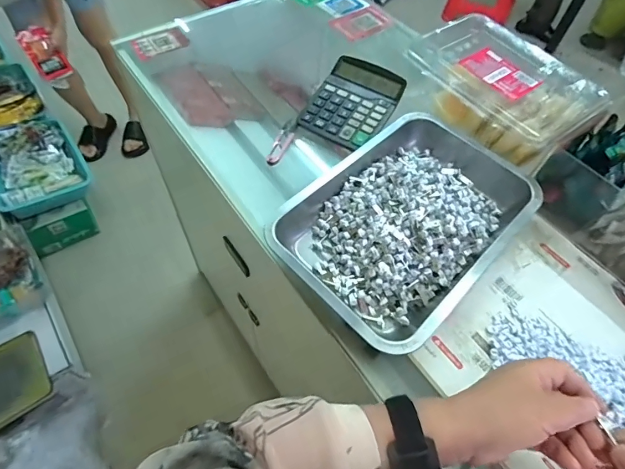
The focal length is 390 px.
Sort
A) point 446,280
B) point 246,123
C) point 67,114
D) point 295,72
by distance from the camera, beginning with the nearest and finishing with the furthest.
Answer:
point 446,280, point 246,123, point 295,72, point 67,114

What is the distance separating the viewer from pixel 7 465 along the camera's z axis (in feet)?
3.47

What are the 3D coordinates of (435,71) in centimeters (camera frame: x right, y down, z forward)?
(17.3, -23.0, 54.7)

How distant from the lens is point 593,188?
488 mm

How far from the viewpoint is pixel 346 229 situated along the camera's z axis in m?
0.47

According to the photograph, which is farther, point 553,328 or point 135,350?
point 135,350

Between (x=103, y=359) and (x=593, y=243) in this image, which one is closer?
(x=593, y=243)

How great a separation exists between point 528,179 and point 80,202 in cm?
136.1

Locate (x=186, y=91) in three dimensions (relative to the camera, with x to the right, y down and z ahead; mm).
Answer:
(-221, -252, 678)

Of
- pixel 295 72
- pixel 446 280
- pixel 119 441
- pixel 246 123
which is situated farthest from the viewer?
pixel 119 441

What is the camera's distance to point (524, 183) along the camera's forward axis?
0.50 metres

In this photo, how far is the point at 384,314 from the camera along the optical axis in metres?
0.43

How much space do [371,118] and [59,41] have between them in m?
1.11

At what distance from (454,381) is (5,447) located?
124.6 centimetres

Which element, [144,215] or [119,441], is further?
[144,215]

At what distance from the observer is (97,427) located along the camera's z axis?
1.19 metres

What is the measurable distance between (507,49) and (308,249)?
1.434ft

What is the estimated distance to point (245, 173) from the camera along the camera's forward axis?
25.63 inches

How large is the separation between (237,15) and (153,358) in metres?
1.14

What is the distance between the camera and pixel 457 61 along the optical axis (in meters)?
0.56

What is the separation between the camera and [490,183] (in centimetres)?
52.9

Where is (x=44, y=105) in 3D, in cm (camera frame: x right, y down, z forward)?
(-100.3, -48.5, 144.8)

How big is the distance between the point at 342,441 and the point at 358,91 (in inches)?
19.00
